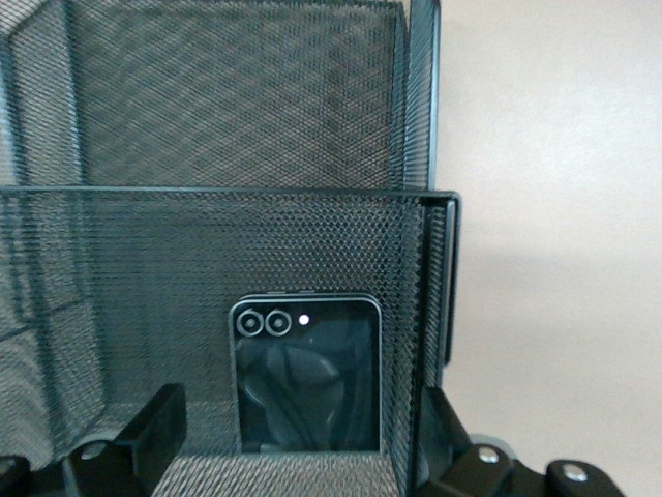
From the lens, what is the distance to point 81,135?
0.299m

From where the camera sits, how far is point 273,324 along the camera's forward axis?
0.276 meters

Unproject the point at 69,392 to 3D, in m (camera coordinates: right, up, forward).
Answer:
(-0.197, -0.106, 0.295)

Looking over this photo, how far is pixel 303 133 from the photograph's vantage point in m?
0.306

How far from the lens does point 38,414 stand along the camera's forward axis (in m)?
0.264

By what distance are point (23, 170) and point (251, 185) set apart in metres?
0.145

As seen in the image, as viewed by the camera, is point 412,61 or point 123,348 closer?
point 412,61

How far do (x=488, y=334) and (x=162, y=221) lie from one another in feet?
0.930

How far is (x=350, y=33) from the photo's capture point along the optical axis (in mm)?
294

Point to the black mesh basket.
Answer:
(207, 238)

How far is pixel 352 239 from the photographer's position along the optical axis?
0.320 metres

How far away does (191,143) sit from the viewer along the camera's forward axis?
0.304 m

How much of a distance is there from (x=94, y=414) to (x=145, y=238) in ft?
0.496

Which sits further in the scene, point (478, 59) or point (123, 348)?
point (123, 348)

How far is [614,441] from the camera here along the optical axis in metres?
0.363

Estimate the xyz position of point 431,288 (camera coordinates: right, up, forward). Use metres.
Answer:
(0.047, -0.018, 0.193)

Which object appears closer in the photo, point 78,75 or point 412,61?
point 412,61

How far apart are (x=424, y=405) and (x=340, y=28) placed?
10.52 inches

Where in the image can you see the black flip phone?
(305, 379)
